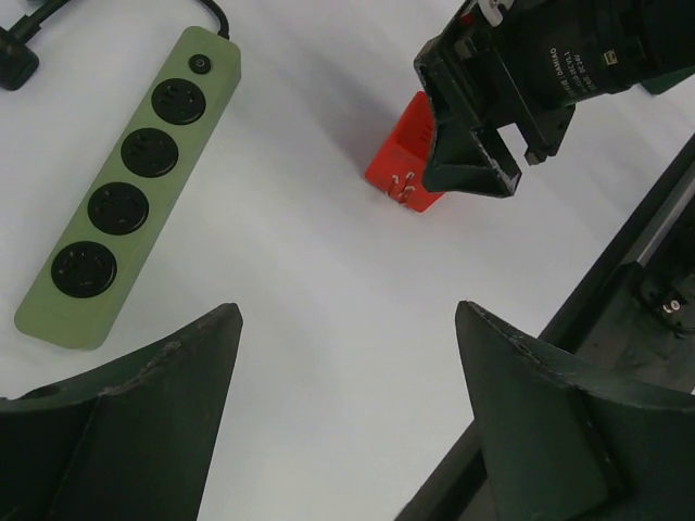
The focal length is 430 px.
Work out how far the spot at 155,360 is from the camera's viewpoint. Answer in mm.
92 mm
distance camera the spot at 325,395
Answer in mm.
313 mm
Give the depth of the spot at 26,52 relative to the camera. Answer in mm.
292 mm
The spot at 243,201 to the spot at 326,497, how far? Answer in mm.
225 mm
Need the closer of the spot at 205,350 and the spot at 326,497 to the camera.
the spot at 205,350
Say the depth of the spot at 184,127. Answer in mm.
300 mm
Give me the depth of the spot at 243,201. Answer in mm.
326 mm
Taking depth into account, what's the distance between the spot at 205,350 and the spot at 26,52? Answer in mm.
307 mm
